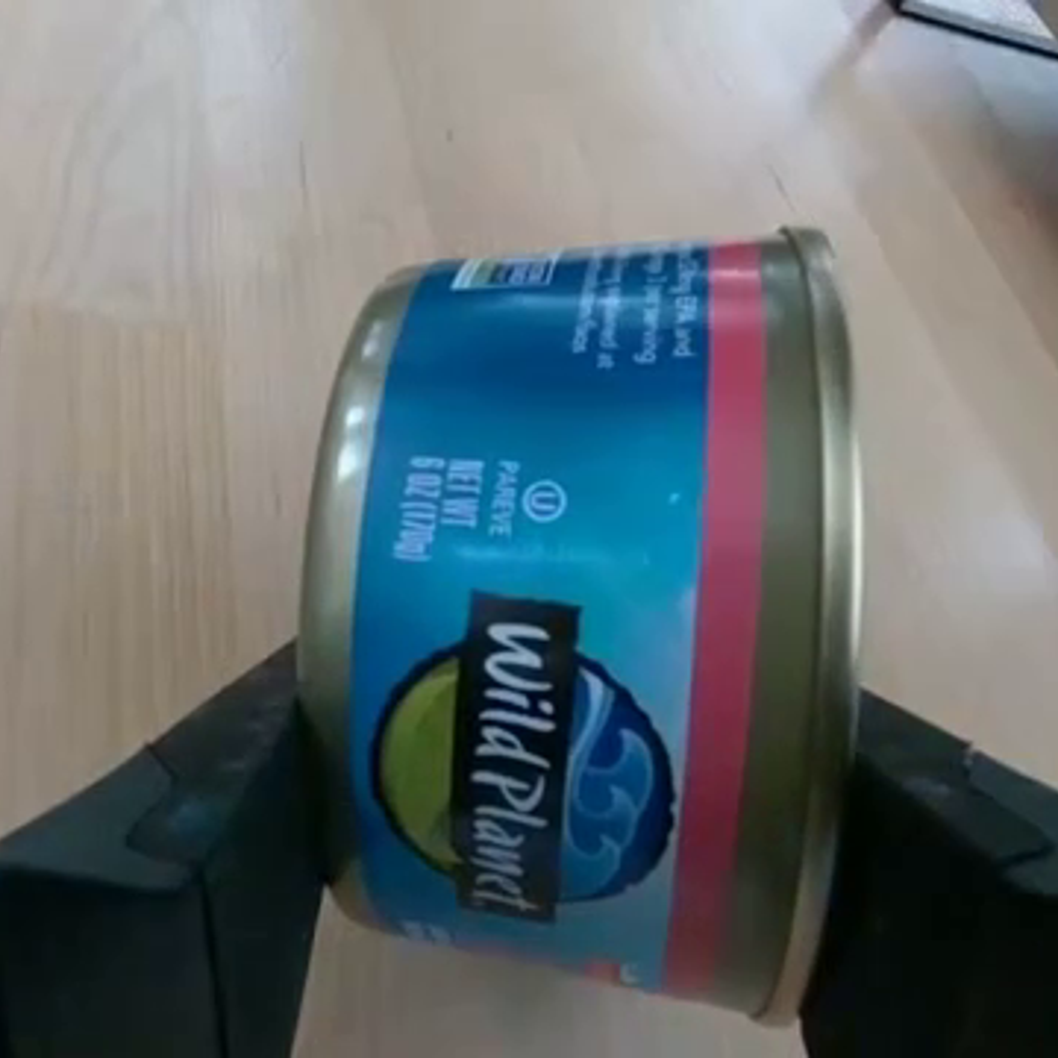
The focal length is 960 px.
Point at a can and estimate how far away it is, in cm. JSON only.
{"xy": [580, 601], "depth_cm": 7.6}
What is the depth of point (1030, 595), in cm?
21.0
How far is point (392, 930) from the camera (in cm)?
9.4
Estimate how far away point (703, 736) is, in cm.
7.4
